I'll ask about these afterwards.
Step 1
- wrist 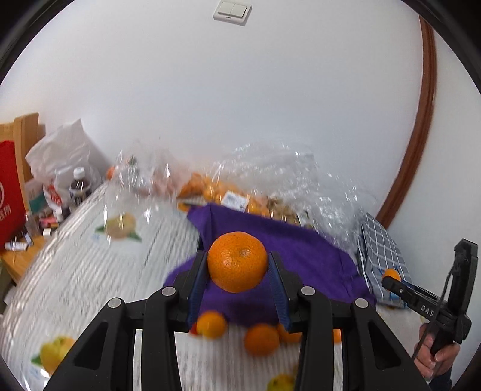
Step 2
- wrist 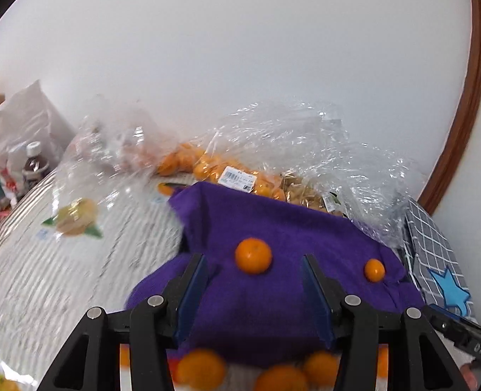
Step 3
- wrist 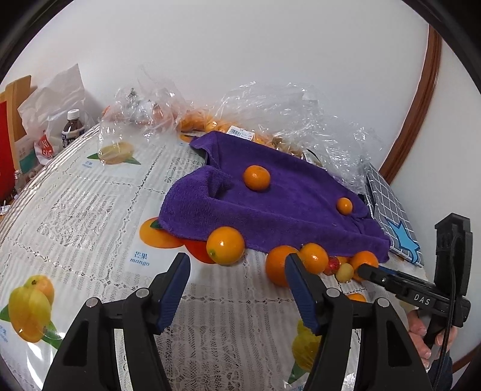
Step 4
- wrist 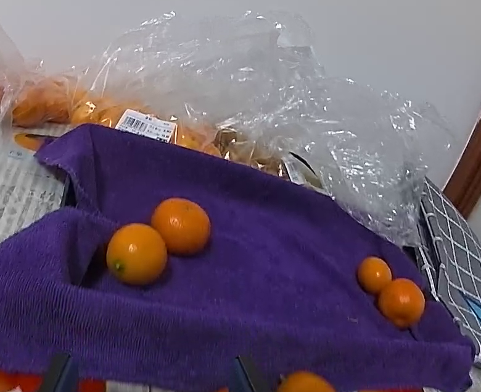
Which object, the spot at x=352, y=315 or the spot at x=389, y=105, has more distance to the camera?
the spot at x=389, y=105
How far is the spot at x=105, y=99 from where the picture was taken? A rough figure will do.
roughly 38 centimetres
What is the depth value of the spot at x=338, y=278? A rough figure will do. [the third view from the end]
roughly 26 centimetres
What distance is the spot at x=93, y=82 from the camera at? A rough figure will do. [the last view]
roughly 38 centimetres
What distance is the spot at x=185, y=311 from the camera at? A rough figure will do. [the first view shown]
roughly 7 centimetres
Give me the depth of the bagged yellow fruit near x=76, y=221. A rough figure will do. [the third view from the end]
roughly 20 centimetres
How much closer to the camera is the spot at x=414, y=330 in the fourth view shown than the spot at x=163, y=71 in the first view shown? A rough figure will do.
5 centimetres
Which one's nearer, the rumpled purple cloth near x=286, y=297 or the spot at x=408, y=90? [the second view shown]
the rumpled purple cloth near x=286, y=297
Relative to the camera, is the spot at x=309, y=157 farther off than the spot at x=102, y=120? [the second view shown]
yes
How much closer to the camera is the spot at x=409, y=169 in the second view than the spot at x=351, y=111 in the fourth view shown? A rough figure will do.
16 centimetres
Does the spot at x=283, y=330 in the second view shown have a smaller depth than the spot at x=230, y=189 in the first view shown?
yes
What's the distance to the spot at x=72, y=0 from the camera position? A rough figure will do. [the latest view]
roughly 39 centimetres
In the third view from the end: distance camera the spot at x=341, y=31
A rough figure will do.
roughly 34 centimetres
